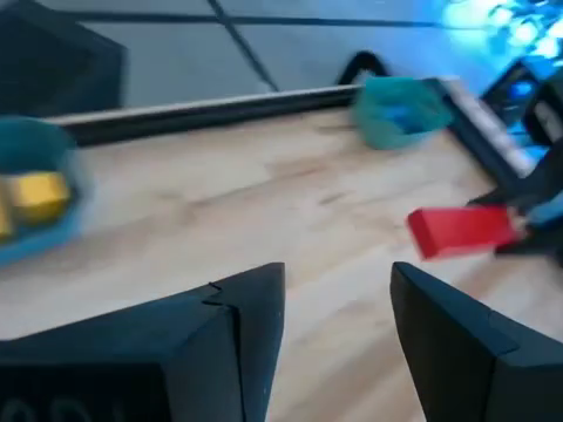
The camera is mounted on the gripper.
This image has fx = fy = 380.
> Estimate how far from the lens the point at (440, 38) is. Report lengths in m.
3.313 meters
> Distance from the red bar at pixel (459, 230) to the point at (150, 278), in m?
0.270 meters
> Please report the distance between the lens and the red bar at pixel (459, 230). Report lengths in m.
0.225 meters
